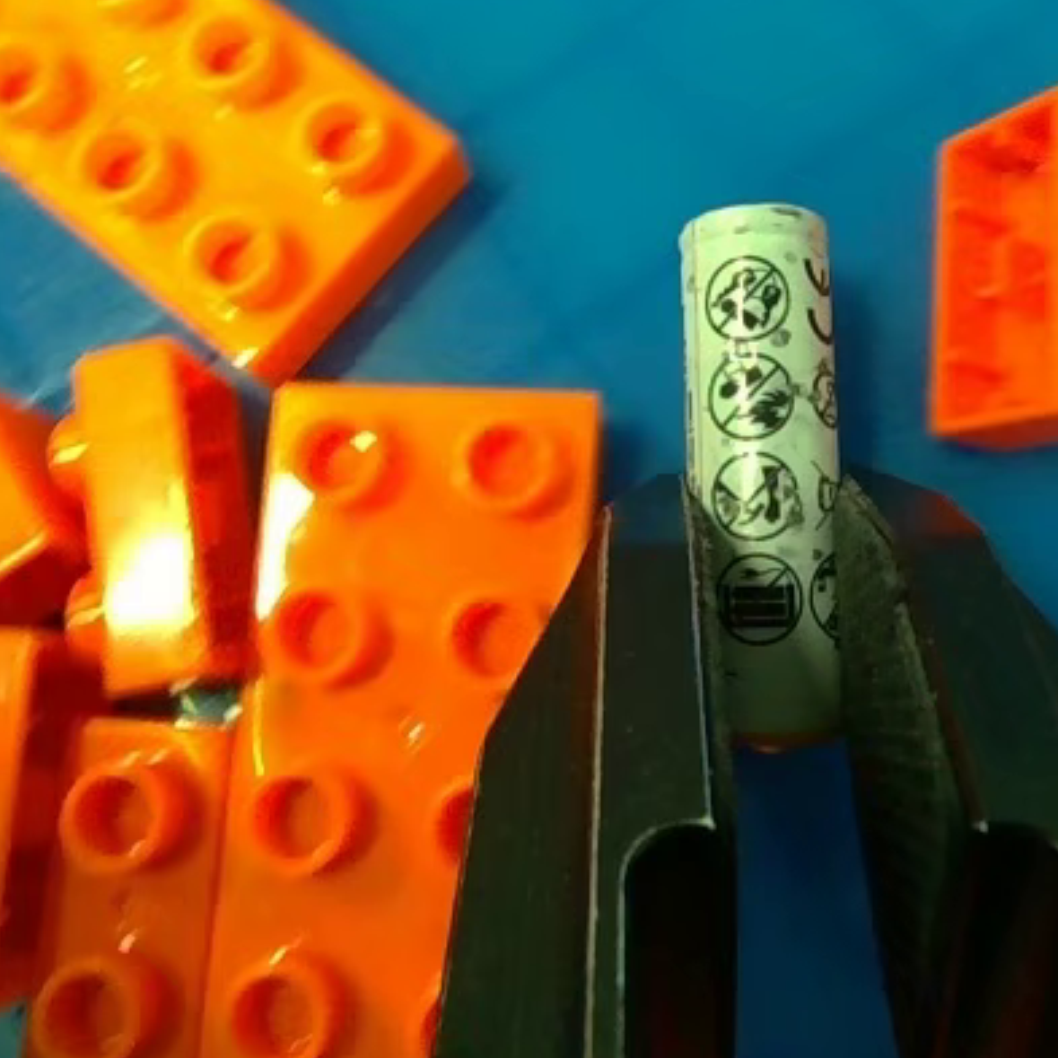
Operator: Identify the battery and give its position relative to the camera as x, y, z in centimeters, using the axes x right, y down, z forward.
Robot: (1.4, -1.6, 10.1)
